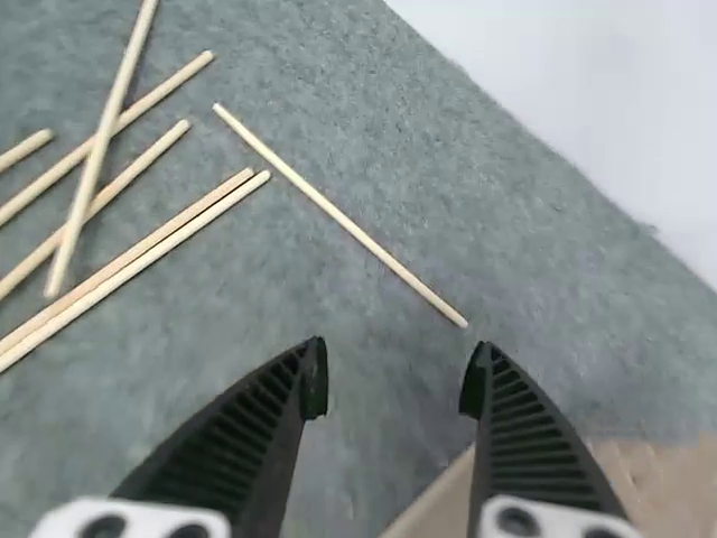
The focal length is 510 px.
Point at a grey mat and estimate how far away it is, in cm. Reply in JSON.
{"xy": [169, 337], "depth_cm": 27.3}
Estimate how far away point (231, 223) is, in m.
0.299
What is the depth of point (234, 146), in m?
0.311
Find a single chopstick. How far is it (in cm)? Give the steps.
Location: (337, 214)
Edges: (212, 105), (466, 327)
Apparent size = sqrt((466 - 212)^2 + (327 - 105)^2) = 337 px
Actual size: about 21.3 cm
Distance = focal length * actual size / apparent size = 510 * 21.3 / 337 = 32.2 cm
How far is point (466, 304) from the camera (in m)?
0.341
